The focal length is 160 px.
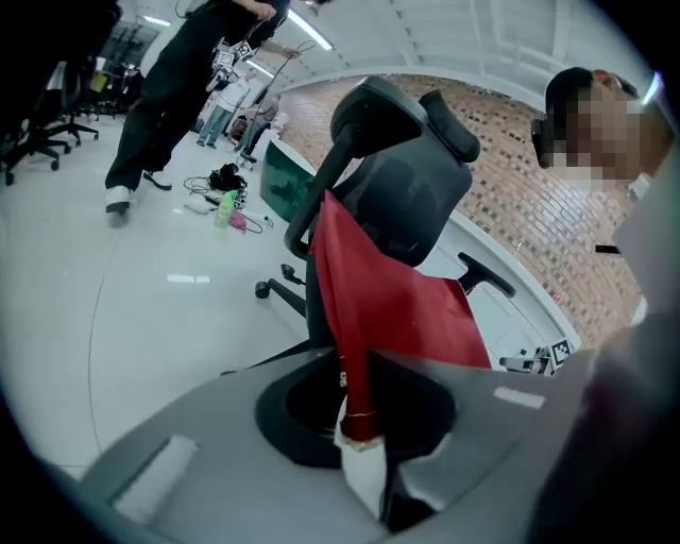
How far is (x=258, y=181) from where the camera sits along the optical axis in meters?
2.140

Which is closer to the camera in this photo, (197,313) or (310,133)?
(197,313)

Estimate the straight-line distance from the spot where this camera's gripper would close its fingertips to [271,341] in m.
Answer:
0.523

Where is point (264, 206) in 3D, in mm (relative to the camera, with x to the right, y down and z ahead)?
(-832, -651, 1507)

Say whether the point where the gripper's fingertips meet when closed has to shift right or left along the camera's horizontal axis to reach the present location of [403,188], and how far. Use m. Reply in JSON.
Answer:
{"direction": "right", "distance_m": 0.198}

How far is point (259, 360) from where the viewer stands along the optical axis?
0.437 meters

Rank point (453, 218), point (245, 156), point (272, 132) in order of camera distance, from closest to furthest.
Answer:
point (453, 218) → point (245, 156) → point (272, 132)

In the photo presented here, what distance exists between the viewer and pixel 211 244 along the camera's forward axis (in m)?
0.663

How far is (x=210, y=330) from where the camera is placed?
0.403 metres

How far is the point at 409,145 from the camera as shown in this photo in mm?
463

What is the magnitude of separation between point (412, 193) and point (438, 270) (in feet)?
1.346

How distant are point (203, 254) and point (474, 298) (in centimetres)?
126.2

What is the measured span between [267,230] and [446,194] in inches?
44.49

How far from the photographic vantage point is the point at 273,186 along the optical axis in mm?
1499

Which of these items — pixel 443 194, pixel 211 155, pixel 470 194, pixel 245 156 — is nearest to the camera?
pixel 443 194

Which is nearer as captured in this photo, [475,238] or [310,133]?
[475,238]

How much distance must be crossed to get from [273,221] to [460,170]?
138.6cm

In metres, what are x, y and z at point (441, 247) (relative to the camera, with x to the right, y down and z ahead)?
(0.483, -0.110, 0.722)

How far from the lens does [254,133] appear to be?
2.337m

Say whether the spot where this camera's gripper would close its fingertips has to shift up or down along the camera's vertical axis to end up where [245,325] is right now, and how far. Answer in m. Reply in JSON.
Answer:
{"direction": "down", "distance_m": 0.147}

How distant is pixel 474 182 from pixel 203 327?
178.3cm

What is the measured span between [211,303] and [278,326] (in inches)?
10.36

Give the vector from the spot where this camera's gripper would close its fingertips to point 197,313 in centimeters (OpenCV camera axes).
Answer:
(-49.1, 9.5, 29.9)

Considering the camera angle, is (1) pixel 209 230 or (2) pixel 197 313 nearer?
(2) pixel 197 313

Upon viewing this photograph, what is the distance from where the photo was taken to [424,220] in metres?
0.572

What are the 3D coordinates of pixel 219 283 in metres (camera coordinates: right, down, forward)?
(-0.501, 0.057, 0.550)

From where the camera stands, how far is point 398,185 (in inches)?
19.66
